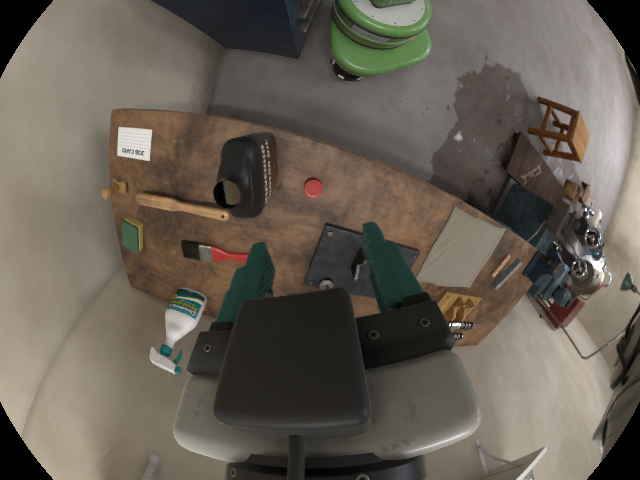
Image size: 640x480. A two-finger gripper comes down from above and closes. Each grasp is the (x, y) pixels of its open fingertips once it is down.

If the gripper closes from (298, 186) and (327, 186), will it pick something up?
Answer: Yes

